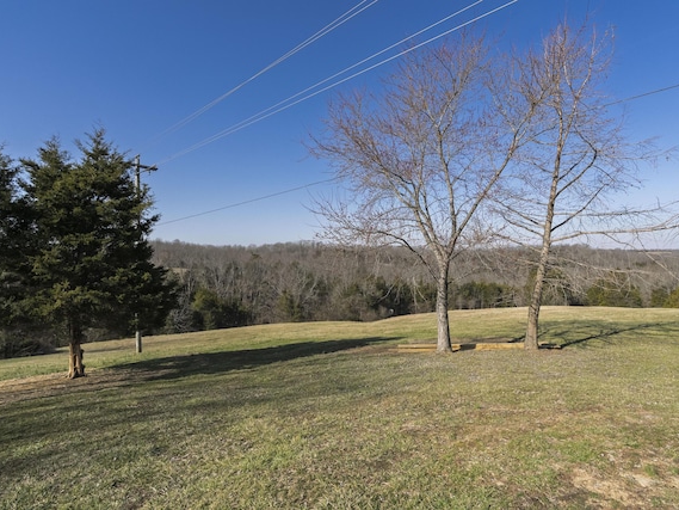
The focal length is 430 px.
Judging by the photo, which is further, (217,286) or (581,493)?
(217,286)

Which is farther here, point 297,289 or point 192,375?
point 297,289

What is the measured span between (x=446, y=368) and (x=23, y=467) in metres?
7.84

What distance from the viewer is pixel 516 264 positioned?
1162 cm

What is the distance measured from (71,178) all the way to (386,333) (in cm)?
1541

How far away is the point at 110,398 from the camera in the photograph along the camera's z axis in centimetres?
855

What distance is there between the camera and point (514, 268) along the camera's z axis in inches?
459

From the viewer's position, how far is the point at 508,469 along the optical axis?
3924 mm

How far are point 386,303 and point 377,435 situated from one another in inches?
2181

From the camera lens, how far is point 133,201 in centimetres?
1186

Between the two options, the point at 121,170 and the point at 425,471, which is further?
the point at 121,170

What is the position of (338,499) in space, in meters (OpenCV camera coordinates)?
(-0.01, 2.02, 3.52)

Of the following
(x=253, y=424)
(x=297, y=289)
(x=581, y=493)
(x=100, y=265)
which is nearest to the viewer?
(x=581, y=493)

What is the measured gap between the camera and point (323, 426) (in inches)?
216

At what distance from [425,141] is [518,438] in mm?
9060

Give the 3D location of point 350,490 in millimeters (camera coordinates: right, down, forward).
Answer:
(93, 2027, 3681)

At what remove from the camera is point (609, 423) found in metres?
5.00

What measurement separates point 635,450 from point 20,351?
3975cm

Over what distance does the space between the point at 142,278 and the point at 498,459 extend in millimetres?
10010

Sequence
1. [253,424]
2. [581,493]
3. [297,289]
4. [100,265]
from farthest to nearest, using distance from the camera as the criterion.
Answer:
[297,289]
[100,265]
[253,424]
[581,493]

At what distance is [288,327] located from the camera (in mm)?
27548

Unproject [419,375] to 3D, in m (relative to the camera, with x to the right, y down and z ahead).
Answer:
(1.69, 2.55, 9.04)

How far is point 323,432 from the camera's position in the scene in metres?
5.23
